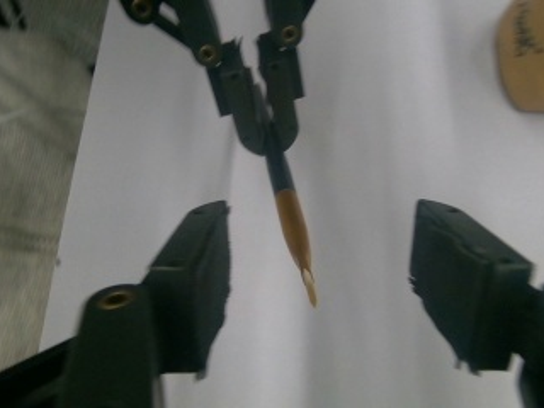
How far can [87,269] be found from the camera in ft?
0.669

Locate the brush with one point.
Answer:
[293, 230]

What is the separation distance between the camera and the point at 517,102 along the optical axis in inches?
8.79

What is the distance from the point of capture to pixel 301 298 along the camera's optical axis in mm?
199

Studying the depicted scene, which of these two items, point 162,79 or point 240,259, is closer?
point 240,259

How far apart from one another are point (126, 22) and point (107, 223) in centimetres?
13.3

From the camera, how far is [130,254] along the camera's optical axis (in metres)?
0.206

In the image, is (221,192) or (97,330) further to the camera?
(221,192)

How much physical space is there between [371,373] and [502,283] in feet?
0.470

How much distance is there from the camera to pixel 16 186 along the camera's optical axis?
0.221 meters

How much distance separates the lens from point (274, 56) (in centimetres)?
13.1

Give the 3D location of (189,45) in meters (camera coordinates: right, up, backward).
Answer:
(-0.026, 0.051, -0.119)

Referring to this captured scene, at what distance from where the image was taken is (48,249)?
23.2 centimetres

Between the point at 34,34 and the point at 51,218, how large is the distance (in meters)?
0.121

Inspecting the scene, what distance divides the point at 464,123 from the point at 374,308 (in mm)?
129

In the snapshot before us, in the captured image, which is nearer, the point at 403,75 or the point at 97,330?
the point at 97,330

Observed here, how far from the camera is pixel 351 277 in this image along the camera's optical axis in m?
0.201

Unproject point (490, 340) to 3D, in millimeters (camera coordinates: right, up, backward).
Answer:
(42, -26, -69)
